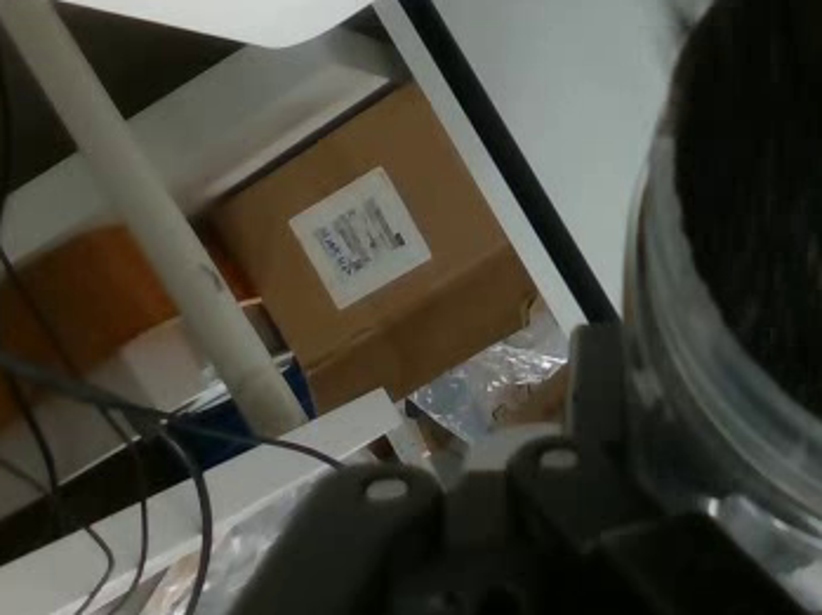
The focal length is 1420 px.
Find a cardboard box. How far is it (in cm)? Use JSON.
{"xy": [349, 250], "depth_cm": 125.5}
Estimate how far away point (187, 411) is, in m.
1.20
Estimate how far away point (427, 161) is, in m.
1.24
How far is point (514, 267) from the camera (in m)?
1.23
